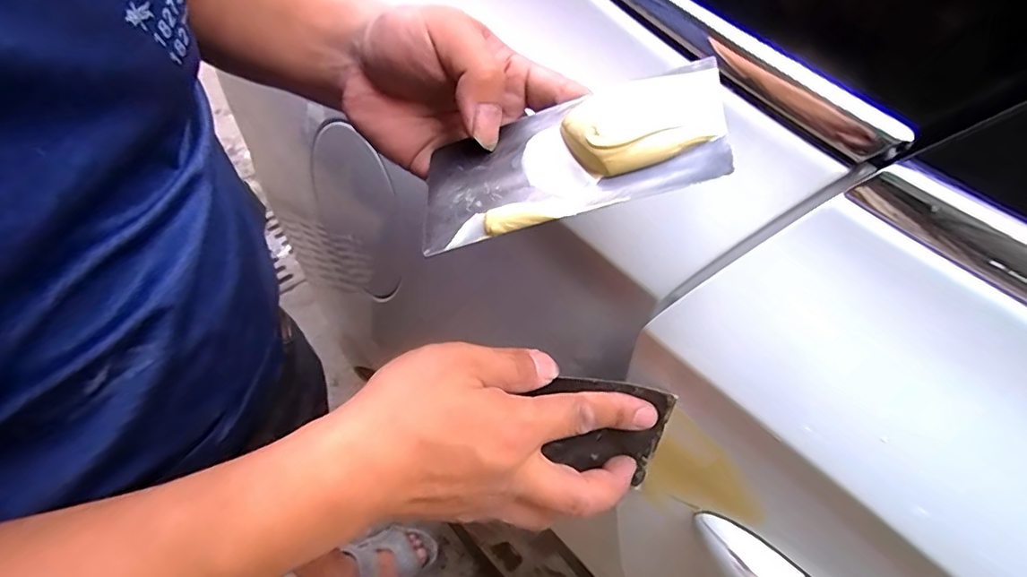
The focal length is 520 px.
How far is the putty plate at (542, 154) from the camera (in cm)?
22.8
